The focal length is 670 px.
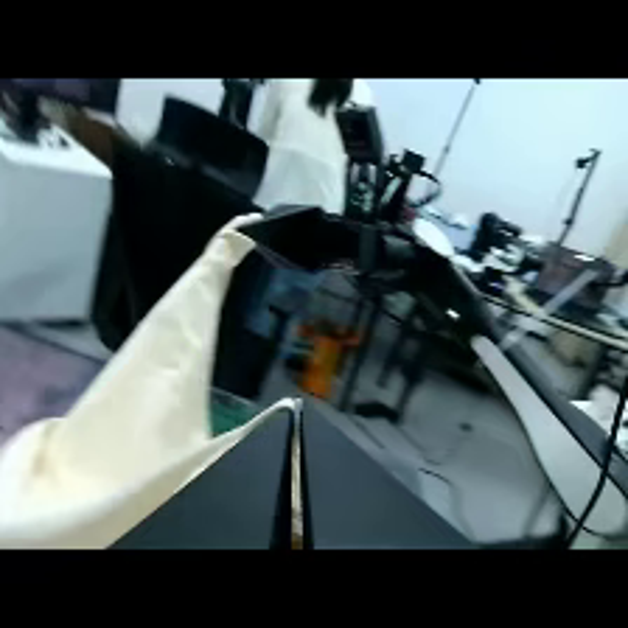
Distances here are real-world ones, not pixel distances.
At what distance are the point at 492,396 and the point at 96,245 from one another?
2.657 m

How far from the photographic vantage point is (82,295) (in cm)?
286.3

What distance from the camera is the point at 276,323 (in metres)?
2.290

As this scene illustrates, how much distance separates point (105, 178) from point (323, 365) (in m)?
1.432

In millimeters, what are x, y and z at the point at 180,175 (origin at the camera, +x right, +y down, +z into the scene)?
(-280, -375, 1687)

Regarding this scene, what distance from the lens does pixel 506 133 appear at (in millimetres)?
4031

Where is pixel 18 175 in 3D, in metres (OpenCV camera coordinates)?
(-0.956, -0.522, 2.343)

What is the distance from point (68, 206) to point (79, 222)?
9.8 cm

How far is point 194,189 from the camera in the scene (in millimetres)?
1683

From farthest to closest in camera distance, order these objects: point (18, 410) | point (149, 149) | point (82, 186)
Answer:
1. point (82, 186)
2. point (149, 149)
3. point (18, 410)

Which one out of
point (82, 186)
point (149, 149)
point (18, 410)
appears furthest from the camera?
point (82, 186)

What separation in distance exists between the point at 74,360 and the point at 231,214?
1.837 ft

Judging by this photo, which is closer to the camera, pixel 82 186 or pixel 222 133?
pixel 222 133

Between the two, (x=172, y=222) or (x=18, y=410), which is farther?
(x=172, y=222)

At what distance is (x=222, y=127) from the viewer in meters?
1.725

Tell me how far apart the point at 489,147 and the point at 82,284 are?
2.572m

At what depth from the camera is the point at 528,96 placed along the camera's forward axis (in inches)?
156.08

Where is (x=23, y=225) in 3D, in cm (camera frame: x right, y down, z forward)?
(-99.1, -36.6, 248.2)

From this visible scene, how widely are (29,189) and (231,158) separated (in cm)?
101.9

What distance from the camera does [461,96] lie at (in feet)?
13.108

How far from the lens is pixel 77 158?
8.506 feet

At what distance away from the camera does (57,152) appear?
2.552m
